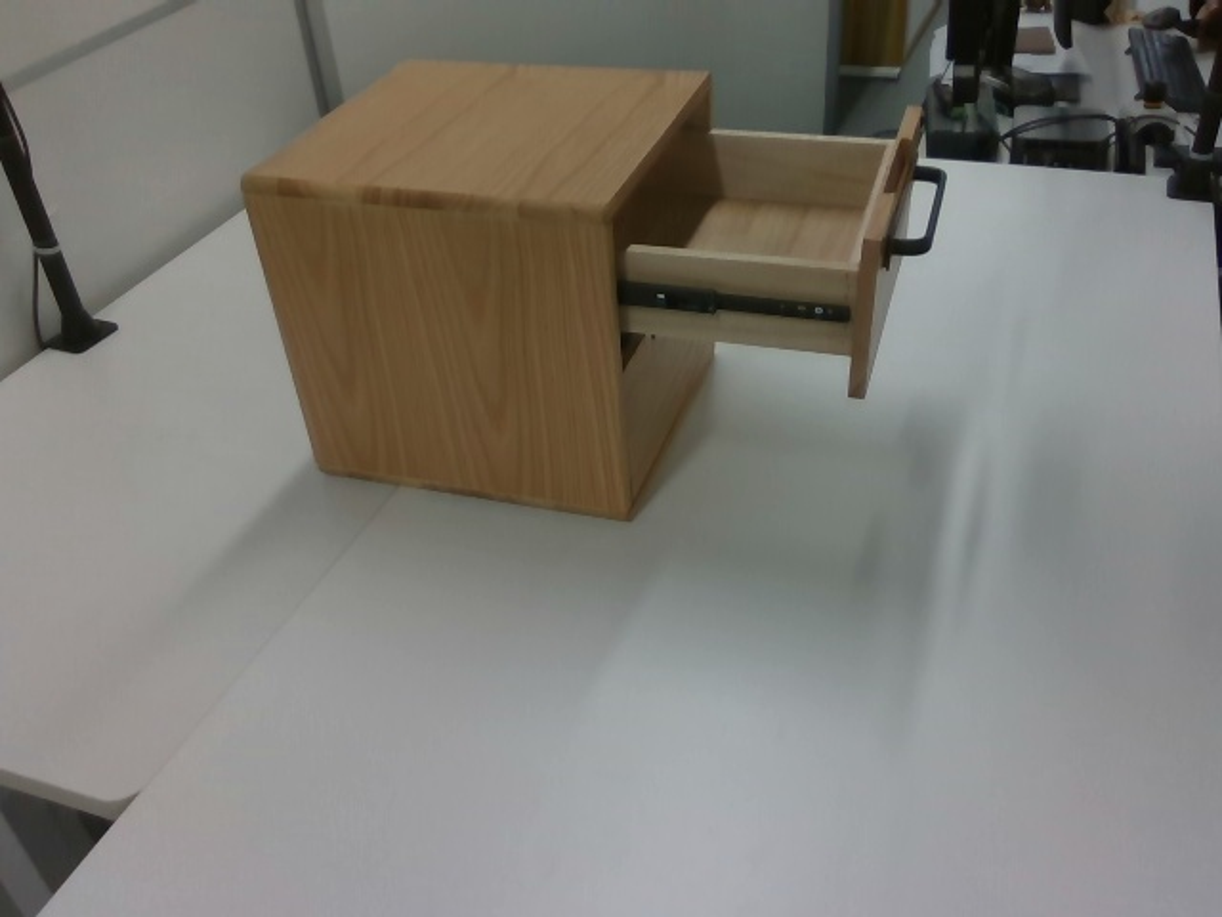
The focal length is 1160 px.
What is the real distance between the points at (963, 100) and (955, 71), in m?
0.03
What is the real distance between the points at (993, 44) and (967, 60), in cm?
12.0
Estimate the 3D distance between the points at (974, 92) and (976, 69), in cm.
2.0
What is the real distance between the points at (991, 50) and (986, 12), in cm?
8.9
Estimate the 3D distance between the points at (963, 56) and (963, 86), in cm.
3.7
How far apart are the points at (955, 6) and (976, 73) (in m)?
0.07
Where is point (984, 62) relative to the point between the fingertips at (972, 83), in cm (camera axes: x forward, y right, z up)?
2.8, 1.9, 2.8
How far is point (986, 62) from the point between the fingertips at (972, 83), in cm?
4.4
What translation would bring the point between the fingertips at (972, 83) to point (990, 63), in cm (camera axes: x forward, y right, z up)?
2.6, 2.4, 2.6
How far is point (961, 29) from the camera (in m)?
0.97
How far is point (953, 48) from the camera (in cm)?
98.2
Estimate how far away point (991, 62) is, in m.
1.09
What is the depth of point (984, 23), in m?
0.99
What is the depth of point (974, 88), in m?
1.01
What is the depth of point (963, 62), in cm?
98.4
